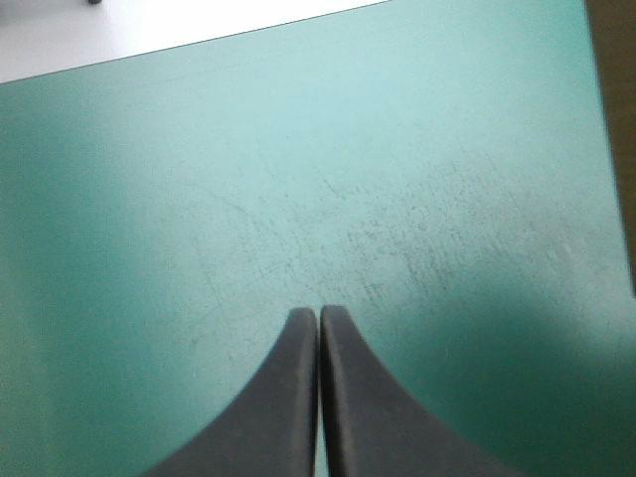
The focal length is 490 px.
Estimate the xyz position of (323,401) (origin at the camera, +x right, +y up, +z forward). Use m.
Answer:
(0.002, -0.041, 0.107)

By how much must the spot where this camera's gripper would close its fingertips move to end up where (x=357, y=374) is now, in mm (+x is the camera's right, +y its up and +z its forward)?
(6, 4, -35)

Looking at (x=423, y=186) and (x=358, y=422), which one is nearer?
(x=358, y=422)

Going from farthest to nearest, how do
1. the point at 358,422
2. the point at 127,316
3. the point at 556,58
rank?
the point at 556,58, the point at 127,316, the point at 358,422

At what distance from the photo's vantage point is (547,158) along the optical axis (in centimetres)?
60.4

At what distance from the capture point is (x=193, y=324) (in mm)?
459

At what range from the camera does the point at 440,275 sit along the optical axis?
1.670 ft

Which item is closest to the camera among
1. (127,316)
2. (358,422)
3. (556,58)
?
(358,422)

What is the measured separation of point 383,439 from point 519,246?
0.517 metres

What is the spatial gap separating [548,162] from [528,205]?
7.5 cm

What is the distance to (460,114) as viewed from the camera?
0.628 metres

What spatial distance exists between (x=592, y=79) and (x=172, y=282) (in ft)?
2.013

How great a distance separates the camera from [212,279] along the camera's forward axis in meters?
0.486

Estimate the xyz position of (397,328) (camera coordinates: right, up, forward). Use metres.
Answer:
(0.081, -0.111, 0.475)

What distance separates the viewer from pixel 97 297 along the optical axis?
46.5 cm

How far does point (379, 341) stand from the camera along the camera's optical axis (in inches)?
18.35

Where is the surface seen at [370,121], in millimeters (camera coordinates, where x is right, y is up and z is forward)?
(70, 116, 614)

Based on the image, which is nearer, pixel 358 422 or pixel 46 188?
pixel 358 422

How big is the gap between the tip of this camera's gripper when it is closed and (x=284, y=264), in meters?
0.384

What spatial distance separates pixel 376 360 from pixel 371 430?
0.021 metres

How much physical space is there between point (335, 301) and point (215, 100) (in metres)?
0.298

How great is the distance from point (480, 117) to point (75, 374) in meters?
0.531

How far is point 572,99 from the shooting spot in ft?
2.162

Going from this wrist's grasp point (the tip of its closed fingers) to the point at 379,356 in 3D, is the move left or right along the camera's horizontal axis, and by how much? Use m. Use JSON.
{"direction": "right", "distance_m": 0.059}

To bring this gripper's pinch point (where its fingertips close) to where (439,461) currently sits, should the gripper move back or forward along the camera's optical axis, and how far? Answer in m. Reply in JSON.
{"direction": "back", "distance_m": 0.060}

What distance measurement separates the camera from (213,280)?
485 mm
